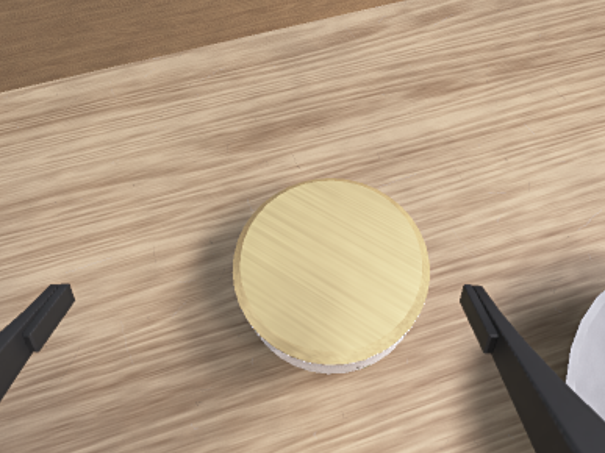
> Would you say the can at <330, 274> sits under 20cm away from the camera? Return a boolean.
True
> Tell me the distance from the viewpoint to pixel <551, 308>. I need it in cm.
19.4
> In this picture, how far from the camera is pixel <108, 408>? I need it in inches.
7.3
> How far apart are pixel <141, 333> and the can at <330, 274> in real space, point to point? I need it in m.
0.099
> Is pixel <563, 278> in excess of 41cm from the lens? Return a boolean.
False
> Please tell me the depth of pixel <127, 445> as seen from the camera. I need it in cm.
18.0
